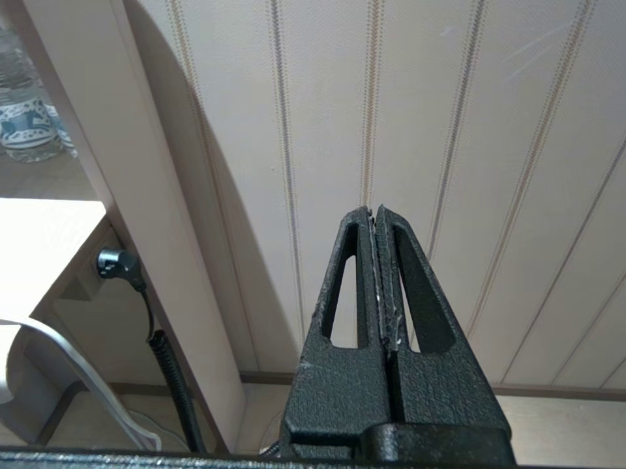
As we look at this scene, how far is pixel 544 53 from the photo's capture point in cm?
47.0

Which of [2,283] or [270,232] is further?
[270,232]

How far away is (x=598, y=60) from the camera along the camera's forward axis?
46.4 cm

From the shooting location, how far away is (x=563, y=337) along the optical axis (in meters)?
0.765

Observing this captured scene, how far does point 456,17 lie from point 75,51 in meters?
0.398

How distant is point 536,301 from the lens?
0.718 metres

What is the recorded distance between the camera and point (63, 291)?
421 millimetres

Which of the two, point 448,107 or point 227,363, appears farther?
point 227,363

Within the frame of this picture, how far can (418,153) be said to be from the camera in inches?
22.78

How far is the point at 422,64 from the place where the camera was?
50.2 cm

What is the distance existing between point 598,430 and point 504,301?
0.491m

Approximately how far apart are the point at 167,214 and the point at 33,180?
16.8 cm

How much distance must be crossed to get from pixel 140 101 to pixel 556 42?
50.3 cm

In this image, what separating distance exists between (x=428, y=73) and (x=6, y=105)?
505 millimetres

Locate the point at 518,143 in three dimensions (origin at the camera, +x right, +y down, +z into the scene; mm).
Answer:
(275, -122, 544)

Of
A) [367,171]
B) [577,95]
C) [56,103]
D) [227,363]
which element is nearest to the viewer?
[56,103]

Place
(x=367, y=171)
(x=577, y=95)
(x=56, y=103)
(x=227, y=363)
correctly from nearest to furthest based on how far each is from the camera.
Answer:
(x=56, y=103) < (x=577, y=95) < (x=367, y=171) < (x=227, y=363)

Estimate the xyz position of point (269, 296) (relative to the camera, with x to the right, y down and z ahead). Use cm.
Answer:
(-8.5, 12.2, 83.0)

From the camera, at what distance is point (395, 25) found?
0.480 m

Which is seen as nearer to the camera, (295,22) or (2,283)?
(2,283)

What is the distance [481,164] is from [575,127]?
12.3 cm

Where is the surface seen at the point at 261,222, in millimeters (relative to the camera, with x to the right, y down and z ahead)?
(-85, -20, 704)

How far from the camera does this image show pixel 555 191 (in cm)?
57.8
